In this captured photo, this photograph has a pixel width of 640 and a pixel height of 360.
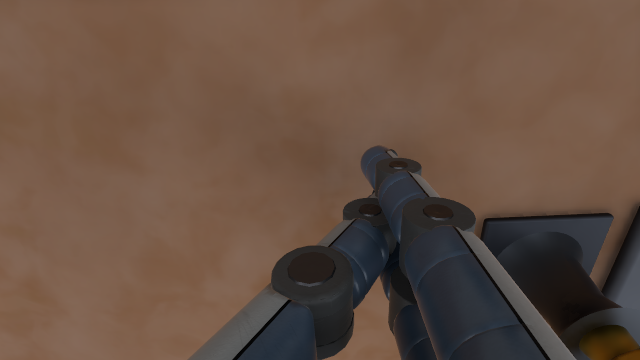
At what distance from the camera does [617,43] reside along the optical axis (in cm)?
14.0

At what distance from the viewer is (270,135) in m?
0.161

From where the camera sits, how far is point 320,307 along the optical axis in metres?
0.066

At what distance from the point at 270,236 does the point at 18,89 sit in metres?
0.153

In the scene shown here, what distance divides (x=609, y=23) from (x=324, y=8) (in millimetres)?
131

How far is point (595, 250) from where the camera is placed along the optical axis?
0.184 m

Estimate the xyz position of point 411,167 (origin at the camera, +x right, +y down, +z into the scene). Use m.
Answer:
(0.032, -0.004, 0.104)

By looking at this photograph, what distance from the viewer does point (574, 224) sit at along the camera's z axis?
0.176m

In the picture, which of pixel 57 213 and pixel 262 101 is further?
pixel 57 213

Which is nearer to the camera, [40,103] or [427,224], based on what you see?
[427,224]

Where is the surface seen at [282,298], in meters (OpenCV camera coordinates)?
(-0.008, 0.026, 0.065)

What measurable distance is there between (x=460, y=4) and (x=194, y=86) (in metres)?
0.132

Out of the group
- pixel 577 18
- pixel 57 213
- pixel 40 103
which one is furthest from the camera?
pixel 57 213

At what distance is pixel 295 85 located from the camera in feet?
0.492

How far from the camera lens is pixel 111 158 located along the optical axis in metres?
0.168

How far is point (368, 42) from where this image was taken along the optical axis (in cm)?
14.1

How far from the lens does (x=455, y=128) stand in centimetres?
15.8

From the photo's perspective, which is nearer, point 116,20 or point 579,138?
point 116,20

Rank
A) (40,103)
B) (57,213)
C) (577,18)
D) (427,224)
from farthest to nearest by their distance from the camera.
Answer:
(57,213)
(40,103)
(577,18)
(427,224)

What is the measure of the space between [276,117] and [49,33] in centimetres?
11.3

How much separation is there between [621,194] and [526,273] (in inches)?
2.81

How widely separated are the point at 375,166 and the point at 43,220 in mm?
211

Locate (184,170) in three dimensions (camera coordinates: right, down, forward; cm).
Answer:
(-7.8, -0.5, 17.1)
